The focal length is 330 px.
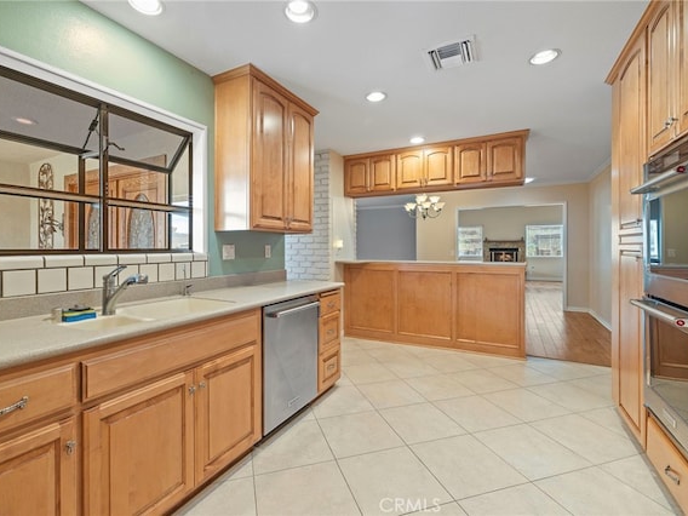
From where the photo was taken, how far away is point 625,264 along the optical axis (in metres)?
2.18

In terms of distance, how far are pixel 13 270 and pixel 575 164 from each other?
6412mm

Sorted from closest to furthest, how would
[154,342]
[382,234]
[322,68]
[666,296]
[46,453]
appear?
[46,453] → [154,342] → [666,296] → [322,68] → [382,234]

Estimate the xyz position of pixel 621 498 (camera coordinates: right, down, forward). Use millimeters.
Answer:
(1336, 1160, 1656)

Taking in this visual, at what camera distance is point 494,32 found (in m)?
1.99

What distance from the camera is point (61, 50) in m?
1.58

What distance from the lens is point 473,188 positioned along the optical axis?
4.00m

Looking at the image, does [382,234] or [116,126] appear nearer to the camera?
[116,126]

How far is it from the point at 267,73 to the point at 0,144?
5.24 ft

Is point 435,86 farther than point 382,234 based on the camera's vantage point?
No

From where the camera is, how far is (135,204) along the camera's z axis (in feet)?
6.69

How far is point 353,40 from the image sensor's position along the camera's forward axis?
2035mm

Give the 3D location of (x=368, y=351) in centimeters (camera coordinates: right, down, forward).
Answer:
(28, 111, 392)

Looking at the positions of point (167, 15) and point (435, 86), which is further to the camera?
point (435, 86)

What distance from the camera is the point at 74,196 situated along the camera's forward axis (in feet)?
5.63

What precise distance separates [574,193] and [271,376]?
23.0 ft

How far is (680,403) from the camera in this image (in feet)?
5.02

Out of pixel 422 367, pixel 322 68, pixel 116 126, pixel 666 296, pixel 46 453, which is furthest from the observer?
pixel 422 367

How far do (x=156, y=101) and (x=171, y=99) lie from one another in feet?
0.37

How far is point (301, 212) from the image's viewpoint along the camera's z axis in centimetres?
292

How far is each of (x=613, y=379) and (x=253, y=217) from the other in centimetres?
286

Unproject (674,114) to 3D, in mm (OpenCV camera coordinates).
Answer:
(1500, -654, 1575)

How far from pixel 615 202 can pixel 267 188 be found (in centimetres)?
248
